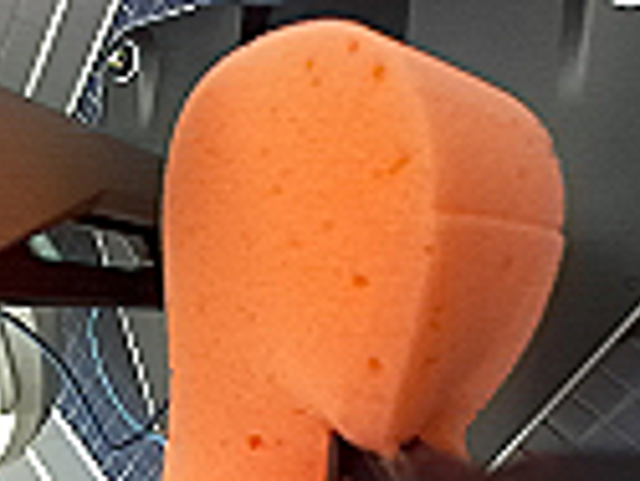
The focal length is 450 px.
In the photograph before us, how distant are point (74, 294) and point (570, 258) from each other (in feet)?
1.142

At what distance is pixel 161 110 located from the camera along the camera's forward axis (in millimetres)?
552

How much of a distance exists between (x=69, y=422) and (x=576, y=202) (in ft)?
4.609

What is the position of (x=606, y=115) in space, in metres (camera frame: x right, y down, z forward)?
(0.220, -0.096, 0.359)

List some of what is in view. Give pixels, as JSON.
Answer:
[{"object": "sponge", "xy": [360, 243]}]

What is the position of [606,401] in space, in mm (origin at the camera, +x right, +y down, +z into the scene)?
(384, 217, 623)

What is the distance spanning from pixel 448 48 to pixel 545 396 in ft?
1.008

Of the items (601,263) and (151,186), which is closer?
(151,186)

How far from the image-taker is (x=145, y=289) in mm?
220

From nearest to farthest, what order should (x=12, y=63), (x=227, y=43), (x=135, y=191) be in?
(x=135, y=191), (x=227, y=43), (x=12, y=63)

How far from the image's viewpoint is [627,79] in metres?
0.355

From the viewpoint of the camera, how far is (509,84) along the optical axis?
0.388 meters

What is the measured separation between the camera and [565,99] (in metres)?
0.371

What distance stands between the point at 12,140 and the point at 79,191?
30mm

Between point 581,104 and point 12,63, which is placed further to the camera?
point 12,63

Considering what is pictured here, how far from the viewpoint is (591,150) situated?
0.361 m

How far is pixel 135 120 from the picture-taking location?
568mm

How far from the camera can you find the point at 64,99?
3.418ft
